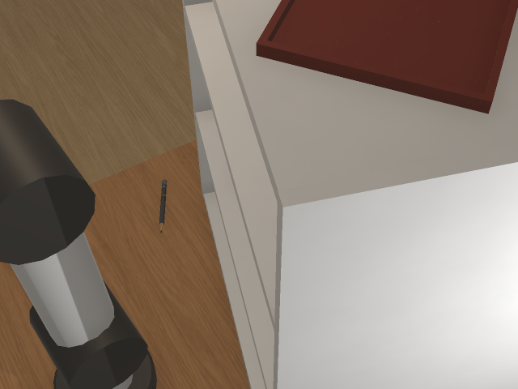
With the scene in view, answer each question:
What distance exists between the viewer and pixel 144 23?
2.52 meters

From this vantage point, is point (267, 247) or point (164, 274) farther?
point (164, 274)

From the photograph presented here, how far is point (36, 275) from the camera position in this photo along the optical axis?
74.8cm

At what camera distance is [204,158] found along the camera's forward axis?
46.48 inches

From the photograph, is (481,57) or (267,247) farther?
(267,247)

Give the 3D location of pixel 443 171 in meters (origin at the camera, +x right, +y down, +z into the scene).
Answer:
(0.130, -0.016, 0.529)

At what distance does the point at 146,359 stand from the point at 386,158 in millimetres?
612

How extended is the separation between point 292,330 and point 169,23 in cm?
202.4

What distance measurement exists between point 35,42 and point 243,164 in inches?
74.15

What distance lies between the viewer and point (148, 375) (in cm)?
102.4

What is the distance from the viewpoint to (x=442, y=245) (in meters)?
0.60

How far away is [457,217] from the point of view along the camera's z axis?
0.57m

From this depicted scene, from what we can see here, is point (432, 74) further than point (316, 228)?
Yes

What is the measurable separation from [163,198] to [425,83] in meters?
0.74

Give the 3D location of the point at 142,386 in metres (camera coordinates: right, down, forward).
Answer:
(-0.157, 0.257, 1.014)

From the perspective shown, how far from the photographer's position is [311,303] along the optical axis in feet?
2.04

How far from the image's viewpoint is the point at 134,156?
7.060ft
